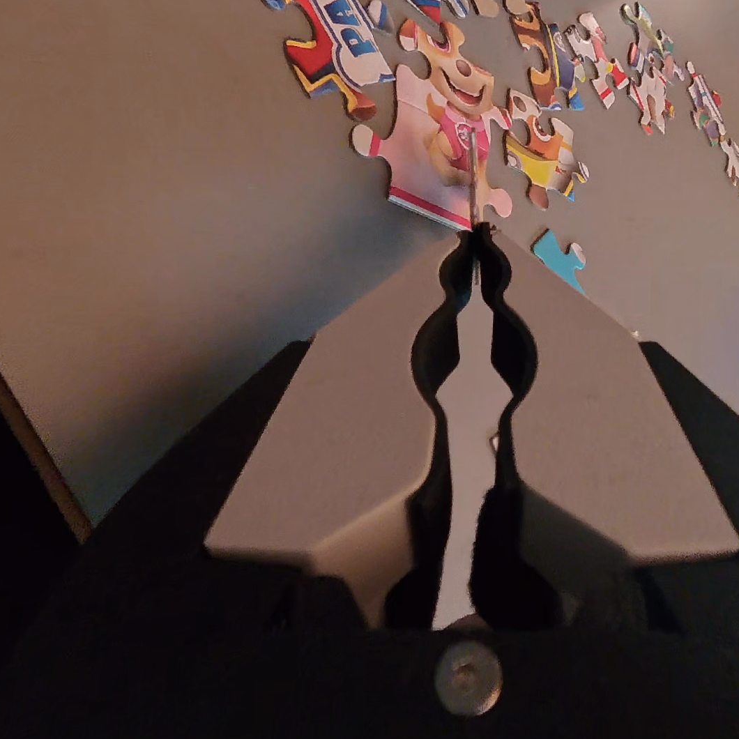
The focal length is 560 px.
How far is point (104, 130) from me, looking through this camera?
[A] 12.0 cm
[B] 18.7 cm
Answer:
A
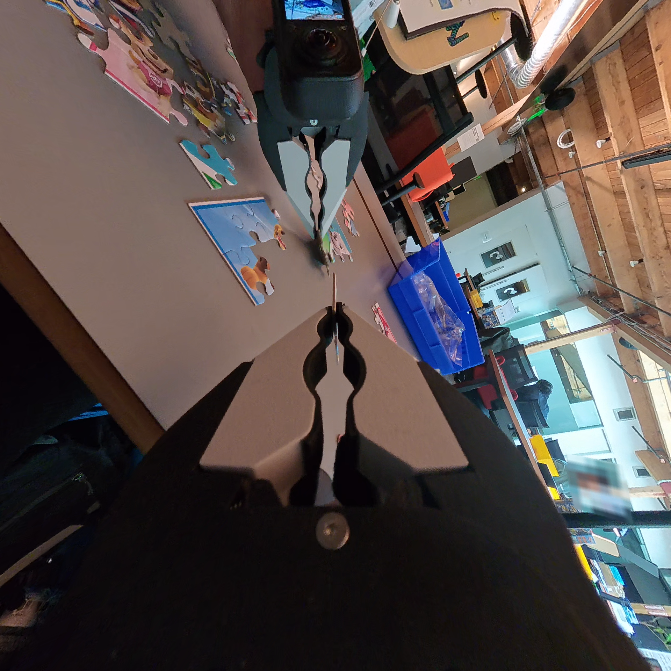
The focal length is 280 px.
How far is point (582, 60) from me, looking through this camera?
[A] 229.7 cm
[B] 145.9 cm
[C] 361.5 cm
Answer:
C
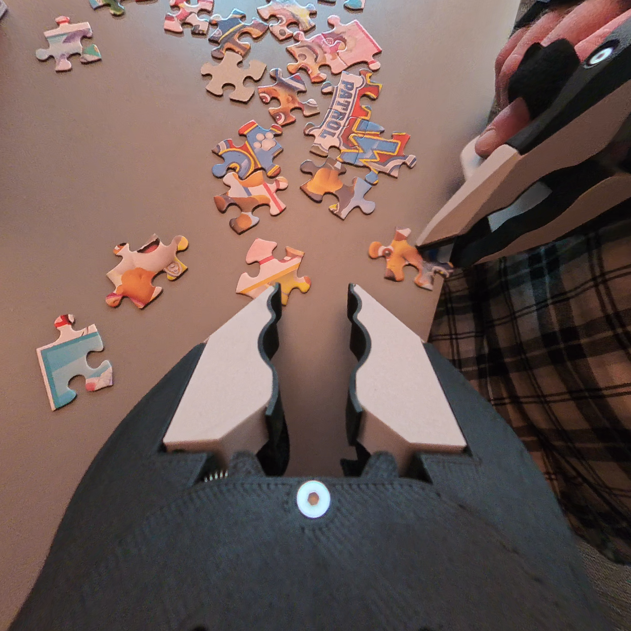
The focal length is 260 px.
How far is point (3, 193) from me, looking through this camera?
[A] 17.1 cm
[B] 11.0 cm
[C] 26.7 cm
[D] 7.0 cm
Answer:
A
